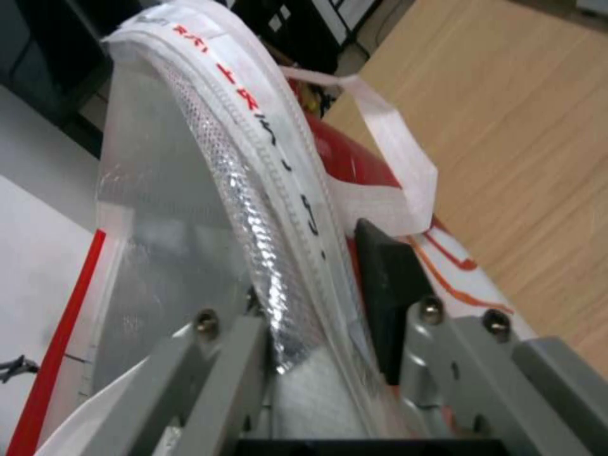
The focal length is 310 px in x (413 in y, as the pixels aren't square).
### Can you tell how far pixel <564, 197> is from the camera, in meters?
Around 0.265 m.

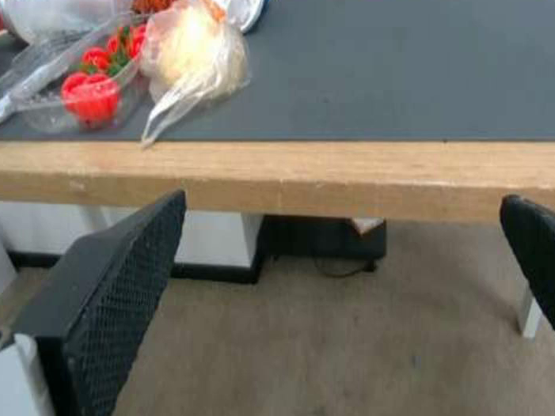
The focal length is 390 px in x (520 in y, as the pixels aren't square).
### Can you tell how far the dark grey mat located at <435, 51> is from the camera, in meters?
Around 0.316 m.

